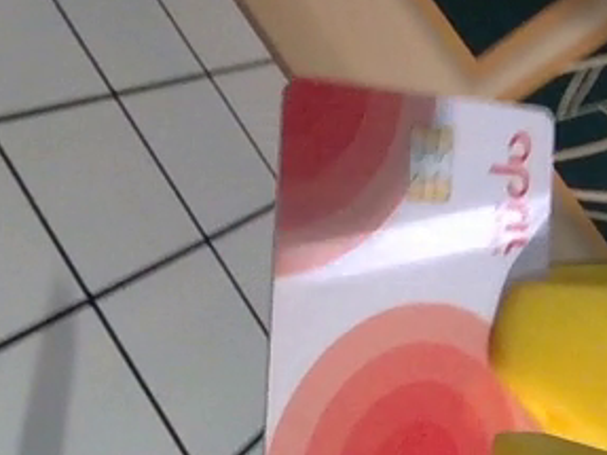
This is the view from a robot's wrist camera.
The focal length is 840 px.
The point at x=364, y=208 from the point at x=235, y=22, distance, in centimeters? 53.1
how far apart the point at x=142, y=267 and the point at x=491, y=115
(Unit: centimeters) 31.0
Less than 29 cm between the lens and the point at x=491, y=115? yes
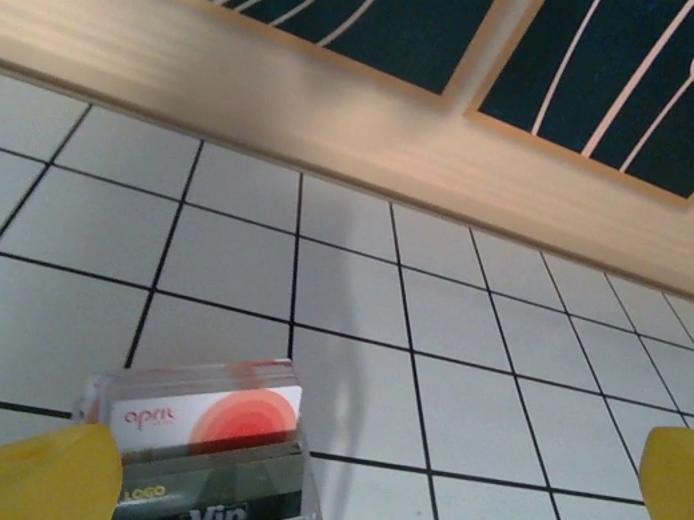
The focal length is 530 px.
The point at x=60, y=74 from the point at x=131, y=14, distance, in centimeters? 9.4
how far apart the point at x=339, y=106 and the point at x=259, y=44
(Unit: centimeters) 9.5
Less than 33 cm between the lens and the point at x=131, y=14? no
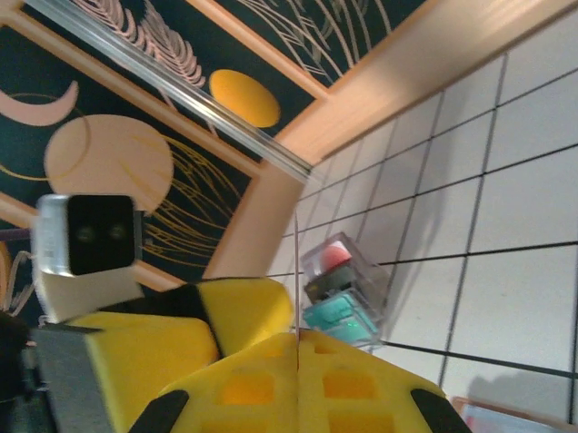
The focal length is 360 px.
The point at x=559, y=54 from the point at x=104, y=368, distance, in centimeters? 50.2
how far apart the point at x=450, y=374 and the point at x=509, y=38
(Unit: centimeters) 44.8
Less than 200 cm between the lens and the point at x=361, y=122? yes
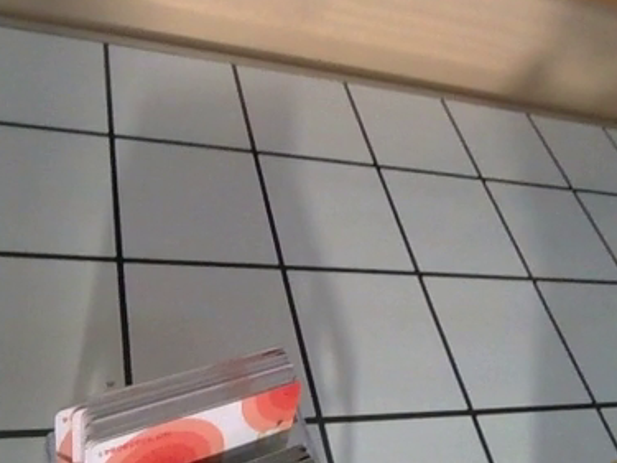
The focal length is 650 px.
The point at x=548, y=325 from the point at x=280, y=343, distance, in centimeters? 20.6
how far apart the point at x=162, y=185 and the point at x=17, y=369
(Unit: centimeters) 15.2
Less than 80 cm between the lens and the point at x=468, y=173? yes
